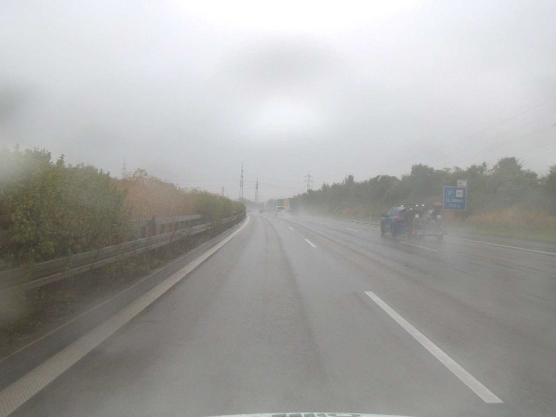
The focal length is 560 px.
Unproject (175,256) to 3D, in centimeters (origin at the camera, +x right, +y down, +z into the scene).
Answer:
(-287, 127, 1574)

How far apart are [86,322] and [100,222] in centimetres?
253

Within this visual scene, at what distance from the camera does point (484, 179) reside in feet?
160

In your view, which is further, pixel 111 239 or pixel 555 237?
pixel 555 237

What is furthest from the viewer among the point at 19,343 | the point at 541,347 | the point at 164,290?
the point at 164,290

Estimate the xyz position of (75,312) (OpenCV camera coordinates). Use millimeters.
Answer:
(-2667, 1303, 7458)

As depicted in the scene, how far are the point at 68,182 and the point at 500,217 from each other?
1793 inches

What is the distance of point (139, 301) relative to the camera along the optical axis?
30.1 feet

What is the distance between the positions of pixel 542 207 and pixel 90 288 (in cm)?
3692

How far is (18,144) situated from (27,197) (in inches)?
30.2

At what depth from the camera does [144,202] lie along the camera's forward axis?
1451 cm

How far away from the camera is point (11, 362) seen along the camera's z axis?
5.41m

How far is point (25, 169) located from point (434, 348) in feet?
17.2

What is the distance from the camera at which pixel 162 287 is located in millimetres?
10886

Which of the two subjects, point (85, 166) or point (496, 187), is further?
point (496, 187)

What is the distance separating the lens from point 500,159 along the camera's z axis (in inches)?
1899

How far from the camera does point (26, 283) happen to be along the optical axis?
6.27 metres

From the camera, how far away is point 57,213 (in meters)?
7.49

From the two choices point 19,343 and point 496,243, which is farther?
point 496,243

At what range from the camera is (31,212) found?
22.8 ft

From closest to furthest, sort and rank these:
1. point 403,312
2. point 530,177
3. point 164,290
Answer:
point 403,312 < point 164,290 < point 530,177

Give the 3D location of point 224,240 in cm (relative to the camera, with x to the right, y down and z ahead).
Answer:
(-250, 141, 2618)

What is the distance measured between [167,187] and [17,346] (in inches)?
542
